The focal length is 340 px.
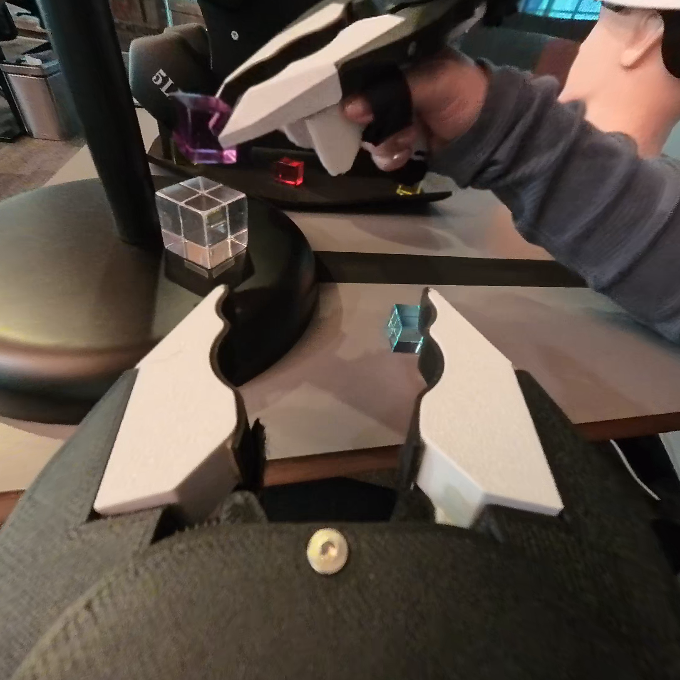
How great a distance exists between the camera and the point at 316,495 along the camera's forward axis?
0.700 ft

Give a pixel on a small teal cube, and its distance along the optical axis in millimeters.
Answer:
[403,329], 220 millimeters

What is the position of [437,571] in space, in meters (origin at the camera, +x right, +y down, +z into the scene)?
(0.014, 0.033, 0.050)

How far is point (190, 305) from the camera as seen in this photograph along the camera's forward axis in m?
0.19

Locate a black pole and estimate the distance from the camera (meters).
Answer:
[75, 53], 0.144 meters

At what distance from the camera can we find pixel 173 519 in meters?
0.06

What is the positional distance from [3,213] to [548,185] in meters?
0.37

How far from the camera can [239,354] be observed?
0.613 ft

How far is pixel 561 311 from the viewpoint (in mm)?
305

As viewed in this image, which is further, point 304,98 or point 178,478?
point 304,98

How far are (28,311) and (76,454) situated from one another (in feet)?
0.48

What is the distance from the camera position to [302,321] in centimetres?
22.7

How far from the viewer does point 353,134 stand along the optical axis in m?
0.18

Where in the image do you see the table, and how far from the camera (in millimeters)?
(516, 338), 269 millimeters

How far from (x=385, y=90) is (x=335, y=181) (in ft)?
0.89

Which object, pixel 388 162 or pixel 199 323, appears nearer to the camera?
pixel 199 323

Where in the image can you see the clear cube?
(202, 221)

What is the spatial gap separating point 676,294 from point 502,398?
0.26 m

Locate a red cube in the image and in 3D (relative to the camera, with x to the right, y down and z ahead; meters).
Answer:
(289,170), at (-0.059, -0.196, 0.375)

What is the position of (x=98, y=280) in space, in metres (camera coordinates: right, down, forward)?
(-0.138, -0.034, 0.186)

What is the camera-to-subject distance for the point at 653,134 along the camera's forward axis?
445 millimetres

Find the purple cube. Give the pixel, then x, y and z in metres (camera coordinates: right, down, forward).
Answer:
(200,130), at (-0.068, -0.102, 0.156)

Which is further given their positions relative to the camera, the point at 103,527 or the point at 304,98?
the point at 304,98
